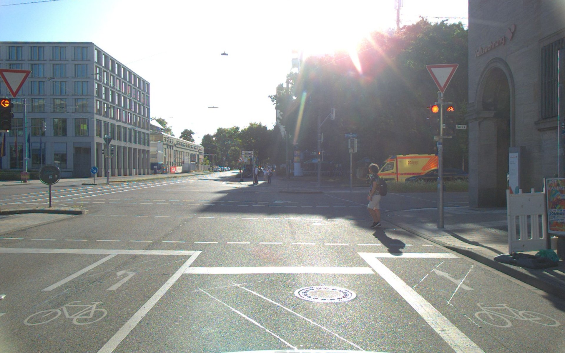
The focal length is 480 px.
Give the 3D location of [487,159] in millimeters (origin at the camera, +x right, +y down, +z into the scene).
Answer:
(7477, -505, 17697)

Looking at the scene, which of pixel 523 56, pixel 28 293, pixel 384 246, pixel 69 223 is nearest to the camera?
pixel 28 293

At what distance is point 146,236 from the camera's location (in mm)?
11094

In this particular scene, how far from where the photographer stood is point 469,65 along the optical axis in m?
18.4

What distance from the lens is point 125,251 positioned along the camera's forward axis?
9029mm

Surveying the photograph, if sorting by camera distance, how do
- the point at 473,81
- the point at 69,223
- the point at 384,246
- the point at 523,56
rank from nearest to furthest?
the point at 384,246 < the point at 69,223 < the point at 523,56 < the point at 473,81

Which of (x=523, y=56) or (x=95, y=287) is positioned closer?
(x=95, y=287)

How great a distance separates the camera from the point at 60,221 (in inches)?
537

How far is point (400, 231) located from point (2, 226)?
10.3m

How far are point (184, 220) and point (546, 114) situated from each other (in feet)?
35.7

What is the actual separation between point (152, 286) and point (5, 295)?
5.73ft

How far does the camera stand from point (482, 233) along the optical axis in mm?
11315

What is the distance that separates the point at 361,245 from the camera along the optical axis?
1006cm

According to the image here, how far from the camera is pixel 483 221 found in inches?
519

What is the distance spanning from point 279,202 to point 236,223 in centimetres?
868

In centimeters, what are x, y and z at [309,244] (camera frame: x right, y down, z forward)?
(47, 144, 1008)

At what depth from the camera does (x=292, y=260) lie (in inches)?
326

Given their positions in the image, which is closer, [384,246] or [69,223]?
[384,246]

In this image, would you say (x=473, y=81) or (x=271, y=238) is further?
(x=473, y=81)

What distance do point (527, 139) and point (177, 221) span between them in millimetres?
10798

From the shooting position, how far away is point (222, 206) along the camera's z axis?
1997 centimetres

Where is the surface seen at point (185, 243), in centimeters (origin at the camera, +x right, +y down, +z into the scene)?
(-219, 143, 1024)

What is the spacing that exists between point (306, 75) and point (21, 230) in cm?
4322
